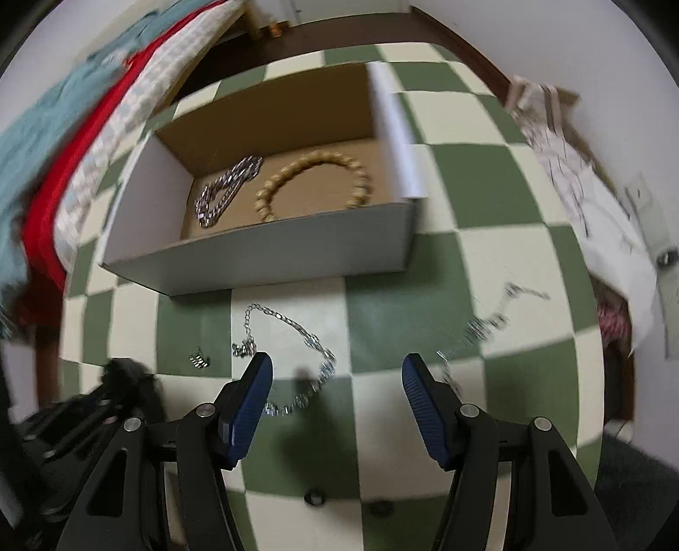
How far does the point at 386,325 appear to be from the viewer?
14.6 cm

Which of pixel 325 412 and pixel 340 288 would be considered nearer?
pixel 325 412

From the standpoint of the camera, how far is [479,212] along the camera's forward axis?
159 mm

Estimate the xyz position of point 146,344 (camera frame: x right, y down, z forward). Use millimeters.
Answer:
(-157, 54, 169)

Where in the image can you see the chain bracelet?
(227,191)

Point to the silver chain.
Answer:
(310, 340)

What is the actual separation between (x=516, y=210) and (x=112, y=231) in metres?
0.272

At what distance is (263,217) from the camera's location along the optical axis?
17.7 centimetres

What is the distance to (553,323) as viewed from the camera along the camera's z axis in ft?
0.418

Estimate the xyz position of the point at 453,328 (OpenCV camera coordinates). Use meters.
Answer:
(0.065, 0.029, 0.140)

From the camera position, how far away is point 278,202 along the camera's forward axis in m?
0.185

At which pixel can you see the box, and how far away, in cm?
[261, 260], 12.9 cm

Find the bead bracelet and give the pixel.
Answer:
[313,182]

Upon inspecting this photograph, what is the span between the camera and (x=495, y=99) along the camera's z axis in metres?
0.196

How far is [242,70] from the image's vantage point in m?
1.143

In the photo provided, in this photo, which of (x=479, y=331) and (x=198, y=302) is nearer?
(x=479, y=331)

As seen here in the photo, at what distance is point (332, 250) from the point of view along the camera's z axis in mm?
124

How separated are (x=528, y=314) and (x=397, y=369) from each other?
0.090m

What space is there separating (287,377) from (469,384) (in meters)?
0.105

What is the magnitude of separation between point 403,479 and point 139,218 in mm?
240

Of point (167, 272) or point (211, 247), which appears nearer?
point (211, 247)
